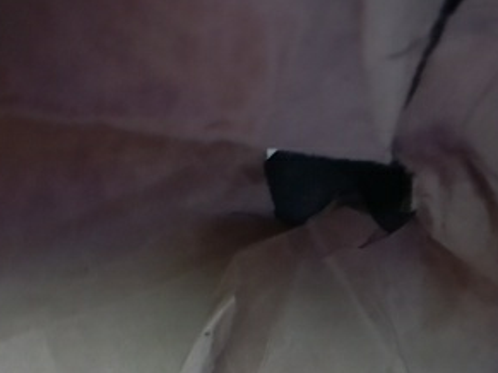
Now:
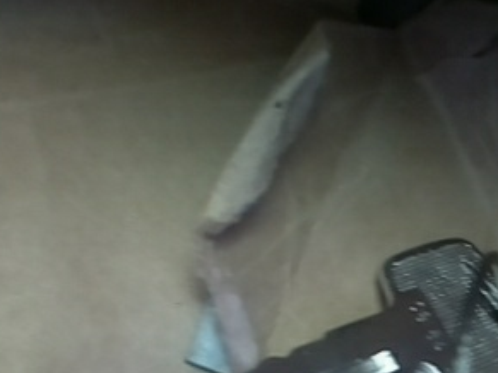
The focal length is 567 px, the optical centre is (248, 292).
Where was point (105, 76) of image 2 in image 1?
[95, 298]
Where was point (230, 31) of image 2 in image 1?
[181, 247]
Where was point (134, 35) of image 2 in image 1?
[112, 264]
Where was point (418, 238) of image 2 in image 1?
out of view
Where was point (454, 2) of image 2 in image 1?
[339, 208]
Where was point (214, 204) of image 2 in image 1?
out of view
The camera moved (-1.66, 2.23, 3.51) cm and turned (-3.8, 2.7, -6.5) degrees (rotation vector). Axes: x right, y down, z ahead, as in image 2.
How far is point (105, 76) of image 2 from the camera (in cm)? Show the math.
In image 1: (95, 298)
Lens distortion: small
With the camera's turn undone = (95, 298) rotated by (3.8, -2.7, 6.5) degrees = (68, 241)
Disparity in y = 241 - 76 = 165 px
Pixels from centre = 241 - 292 = -51 px
Depth = (focal length × move down - pixels from centre × move ahead) / disparity = (567 × 2.23 - (-51) × 3.51) / 165 = (1264.41 - (-179.01)) / 165 = 1443.42 / 165 = 8.7 cm
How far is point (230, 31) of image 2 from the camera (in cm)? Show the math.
In image 1: (181, 247)
Lens distortion: small
With the camera's turn undone = (181, 247) rotated by (3.8, -2.7, 6.5) degrees = (161, 200)
Disparity in y = 200 - 31 = 169 px
Pixels from centre = 200 - 292 = -92 px
Depth = (focal length × move down - pixels from centre × move ahead) / disparity = (567 × 2.23 - (-92) × 3.51) / 169 = (1264.41 - (-322.92)) / 169 = 1587.33 / 169 = 9.4 cm
